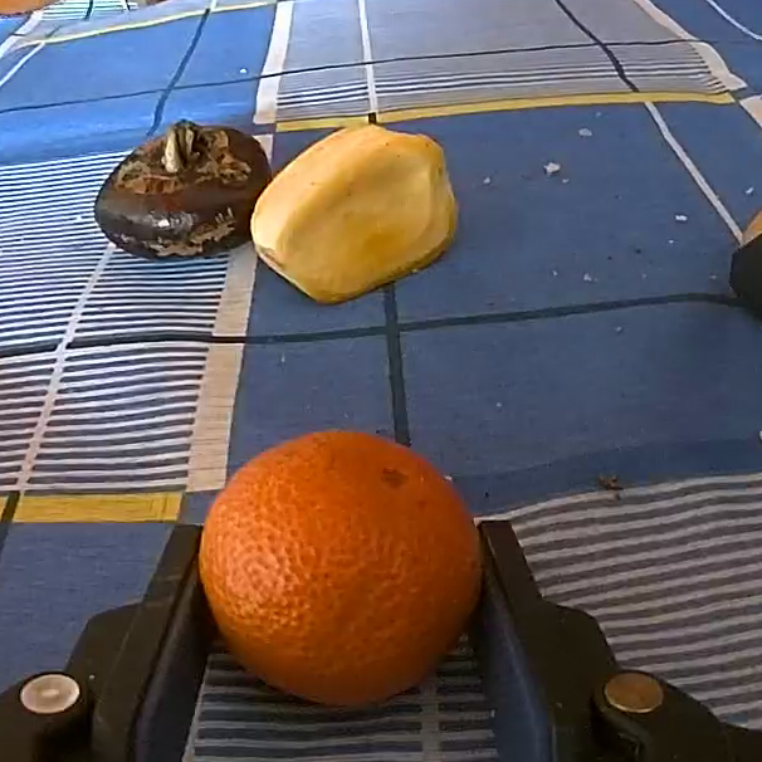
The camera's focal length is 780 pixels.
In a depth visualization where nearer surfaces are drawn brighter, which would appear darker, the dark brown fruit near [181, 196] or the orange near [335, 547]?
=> The dark brown fruit
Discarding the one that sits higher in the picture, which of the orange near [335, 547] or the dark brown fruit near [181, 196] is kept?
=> The orange
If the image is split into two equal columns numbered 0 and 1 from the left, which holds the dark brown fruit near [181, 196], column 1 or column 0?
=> Column 0
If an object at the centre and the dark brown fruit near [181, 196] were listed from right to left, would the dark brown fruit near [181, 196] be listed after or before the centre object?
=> After
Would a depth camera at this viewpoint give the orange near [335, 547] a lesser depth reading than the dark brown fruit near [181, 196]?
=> Yes
